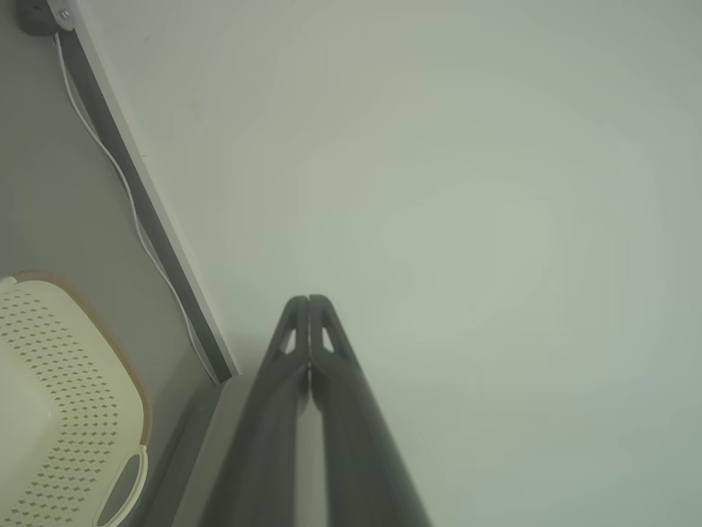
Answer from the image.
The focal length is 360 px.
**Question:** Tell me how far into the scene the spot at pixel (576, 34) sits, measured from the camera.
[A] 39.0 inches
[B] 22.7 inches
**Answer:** [B]

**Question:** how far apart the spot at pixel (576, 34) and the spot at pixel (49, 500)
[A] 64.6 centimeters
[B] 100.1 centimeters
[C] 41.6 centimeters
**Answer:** [B]

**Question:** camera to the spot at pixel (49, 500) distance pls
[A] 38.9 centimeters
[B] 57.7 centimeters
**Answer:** [A]

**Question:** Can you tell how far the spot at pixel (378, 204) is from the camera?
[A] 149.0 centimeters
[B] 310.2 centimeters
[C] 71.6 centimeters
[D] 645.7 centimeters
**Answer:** [C]

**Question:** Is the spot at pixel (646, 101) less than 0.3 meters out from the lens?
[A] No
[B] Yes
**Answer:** [A]

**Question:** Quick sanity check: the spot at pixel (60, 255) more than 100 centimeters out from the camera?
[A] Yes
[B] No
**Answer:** [B]

